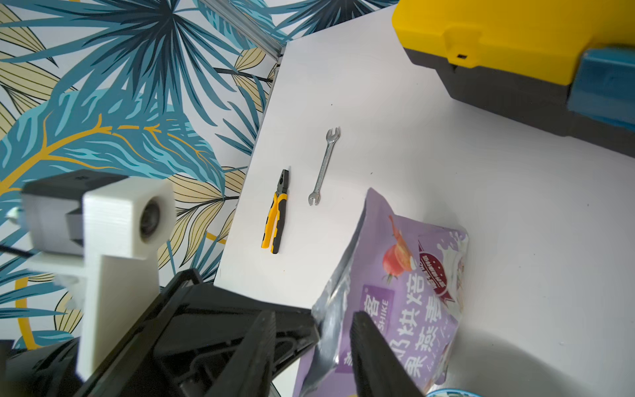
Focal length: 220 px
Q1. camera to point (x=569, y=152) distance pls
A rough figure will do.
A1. about 22 centimetres

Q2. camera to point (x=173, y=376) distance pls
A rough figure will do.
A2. about 11 centimetres

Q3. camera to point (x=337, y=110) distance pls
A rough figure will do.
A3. about 45 centimetres

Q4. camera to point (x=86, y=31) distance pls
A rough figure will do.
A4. about 44 centimetres

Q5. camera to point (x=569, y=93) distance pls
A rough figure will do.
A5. about 15 centimetres

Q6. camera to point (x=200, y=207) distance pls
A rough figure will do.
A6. about 67 centimetres

